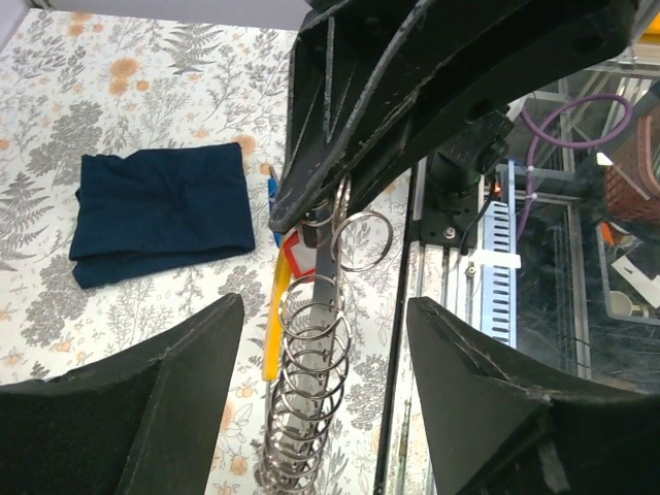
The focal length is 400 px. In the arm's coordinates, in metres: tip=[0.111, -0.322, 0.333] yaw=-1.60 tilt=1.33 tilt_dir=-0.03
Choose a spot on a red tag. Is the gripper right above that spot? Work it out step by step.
Red tag: pixel (301, 257)
Where the gripper would land: (322, 302)
Offset right in the image ≈ -0.010 m
Offset up in the image ≈ 0.022 m
Image right, in the arm's axes = (cos(yaw), sin(yaw)) = (cos(-1.60), sin(-1.60)) = (-0.029, -1.000)
Image up, in the arm's axes = (-sin(yaw), cos(yaw)) = (1.000, -0.029)
Move = offset right · image right + offset up · image up = -0.010 · (-0.029, -1.000) + 0.022 · (1.000, -0.029) = (0.022, 0.009) m
Goal = tip + move = (0.111, -0.322) + (0.022, 0.009) = (0.133, -0.313) m
Length of the move = √(0.022² + 0.009²) = 0.024 m
Lined up (within 0.02 m)? 0.024 ≥ 0.02, so no
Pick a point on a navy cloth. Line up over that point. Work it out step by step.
Navy cloth: pixel (161, 210)
Where the gripper would land: (322, 302)
Offset right in the image ≈ -0.216 m
Offset up in the image ≈ 0.219 m
Image right, in the arm's axes = (cos(yaw), sin(yaw)) = (cos(-1.60), sin(-1.60)) = (-0.029, -1.000)
Image up, in the arm's axes = (-sin(yaw), cos(yaw)) = (1.000, -0.029)
Move = offset right · image right + offset up · image up = -0.216 · (-0.029, -1.000) + 0.219 · (1.000, -0.029) = (0.225, 0.210) m
Goal = tip + move = (0.111, -0.322) + (0.225, 0.210) = (0.336, -0.112) m
Length of the move = √(0.225² + 0.210²) = 0.308 m
Lined up to begin with (within 0.02 m)? 0.308 ≥ 0.02, so no
